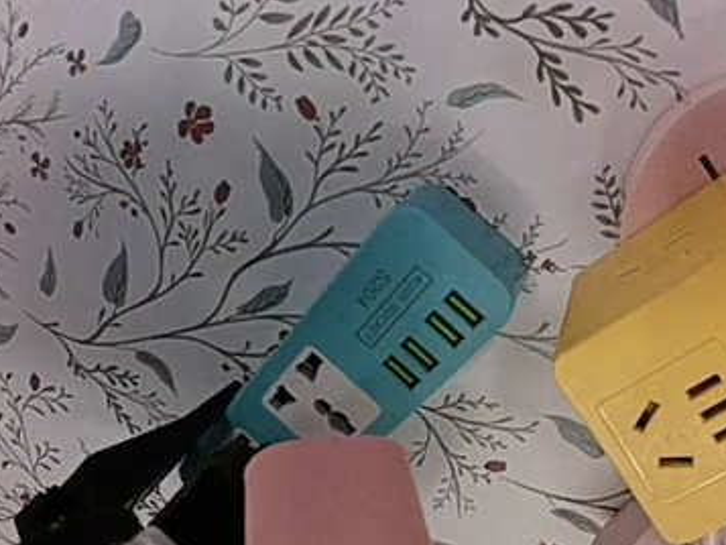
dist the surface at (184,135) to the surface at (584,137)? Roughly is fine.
~15 cm

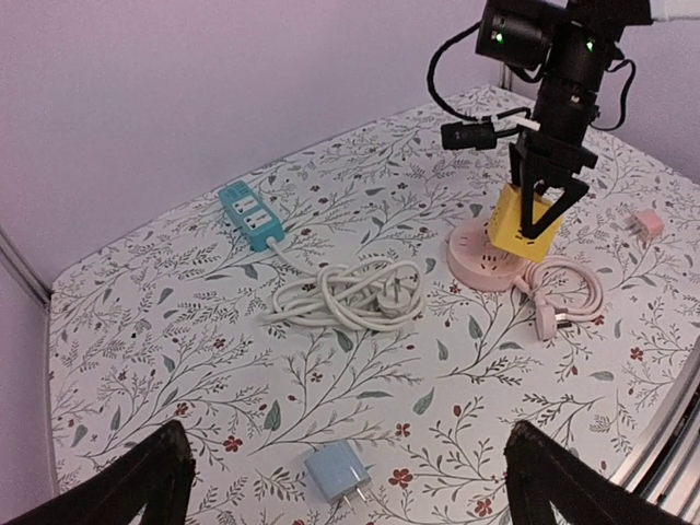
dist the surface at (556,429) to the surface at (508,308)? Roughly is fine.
~15 cm

